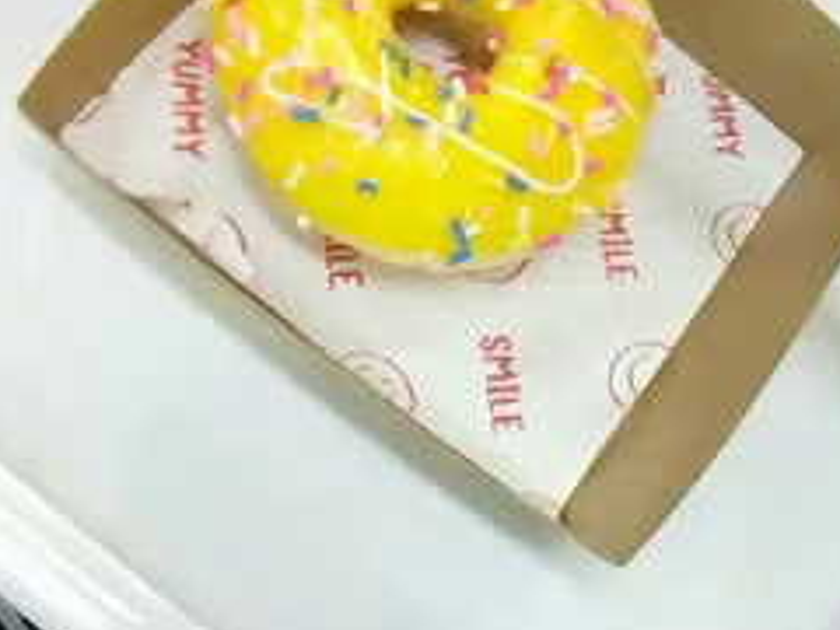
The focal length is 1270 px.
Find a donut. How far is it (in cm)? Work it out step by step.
Location: (432, 166)
Opposite edges: (211, 54), (652, 54)
Apparent size = 652 - 211 = 441 px
Physical size ≈ 8.8 cm
Distance = focal length × physical size / apparent size = 1270 × 8.8 / 441 = 25.3 cm
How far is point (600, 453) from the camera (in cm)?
26.3
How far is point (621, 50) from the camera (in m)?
0.247
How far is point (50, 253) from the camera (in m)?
0.246
